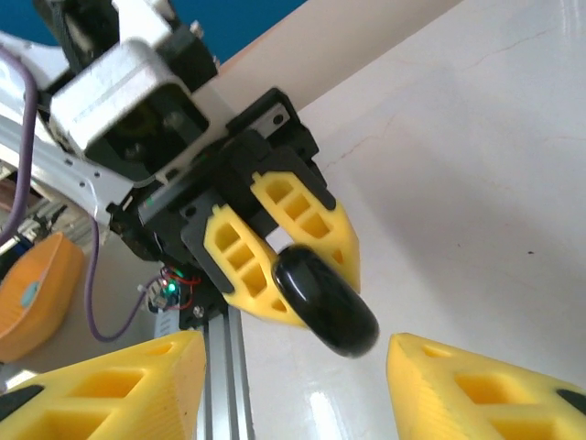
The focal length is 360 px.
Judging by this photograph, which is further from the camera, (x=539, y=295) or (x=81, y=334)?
(x=81, y=334)

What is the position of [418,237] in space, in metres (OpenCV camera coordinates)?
(0.126, 0.019, 0.349)

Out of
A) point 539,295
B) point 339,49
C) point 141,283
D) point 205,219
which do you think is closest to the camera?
point 205,219

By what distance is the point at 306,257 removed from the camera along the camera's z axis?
134 mm

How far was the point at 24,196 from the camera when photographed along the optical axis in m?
0.272

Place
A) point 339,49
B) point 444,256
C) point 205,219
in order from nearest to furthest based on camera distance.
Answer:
point 205,219, point 444,256, point 339,49

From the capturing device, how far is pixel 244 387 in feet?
1.160

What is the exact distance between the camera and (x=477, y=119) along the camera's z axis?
1.324ft

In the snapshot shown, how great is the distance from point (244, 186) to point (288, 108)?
4.7 centimetres

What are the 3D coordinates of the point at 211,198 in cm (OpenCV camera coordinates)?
(-3.7, -0.9, 17.0)

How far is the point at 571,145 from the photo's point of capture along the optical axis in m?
0.322

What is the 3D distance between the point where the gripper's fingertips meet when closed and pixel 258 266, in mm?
64

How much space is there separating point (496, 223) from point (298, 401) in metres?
0.234

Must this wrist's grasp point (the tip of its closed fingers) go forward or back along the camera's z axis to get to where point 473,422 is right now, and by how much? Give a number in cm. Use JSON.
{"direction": "back", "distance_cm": 4.0}

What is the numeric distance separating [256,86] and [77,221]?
587mm

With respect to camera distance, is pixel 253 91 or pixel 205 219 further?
pixel 253 91

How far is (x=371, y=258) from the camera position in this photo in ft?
1.197

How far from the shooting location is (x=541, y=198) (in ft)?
1.004

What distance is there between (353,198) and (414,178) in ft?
0.240

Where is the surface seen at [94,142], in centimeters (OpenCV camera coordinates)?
(-6.4, -2.5, 11.7)

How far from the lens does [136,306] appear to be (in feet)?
1.704

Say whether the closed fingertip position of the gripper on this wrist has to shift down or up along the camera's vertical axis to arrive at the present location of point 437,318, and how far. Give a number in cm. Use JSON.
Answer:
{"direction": "down", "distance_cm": 4.7}

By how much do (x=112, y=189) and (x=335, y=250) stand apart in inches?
12.73

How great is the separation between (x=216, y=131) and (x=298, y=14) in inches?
20.89

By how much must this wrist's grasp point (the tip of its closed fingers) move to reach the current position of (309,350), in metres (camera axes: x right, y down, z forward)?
(0.017, 0.090, 0.244)

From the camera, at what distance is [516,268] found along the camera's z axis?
11.12 inches

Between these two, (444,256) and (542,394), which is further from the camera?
(444,256)
